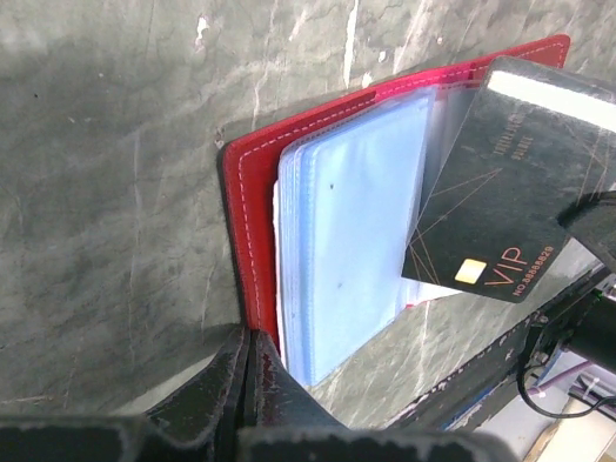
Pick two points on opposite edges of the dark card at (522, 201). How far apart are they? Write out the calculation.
Physical size ≈ 8.3 cm
Edge pixels: (479, 293), (581, 76)
Apparent size = √((581 − 479)² + (293 − 76)²) = 240 px
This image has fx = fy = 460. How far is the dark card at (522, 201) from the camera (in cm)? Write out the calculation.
Depth = focal length × physical size / apparent size = 460 × 8.3 / 240 = 15.9 cm
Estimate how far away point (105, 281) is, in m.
0.113
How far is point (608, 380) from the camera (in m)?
0.714
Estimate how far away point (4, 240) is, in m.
0.094
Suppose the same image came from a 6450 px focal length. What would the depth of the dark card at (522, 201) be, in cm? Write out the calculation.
Depth = focal length × physical size / apparent size = 6450 × 8.3 / 240 = 223.1 cm
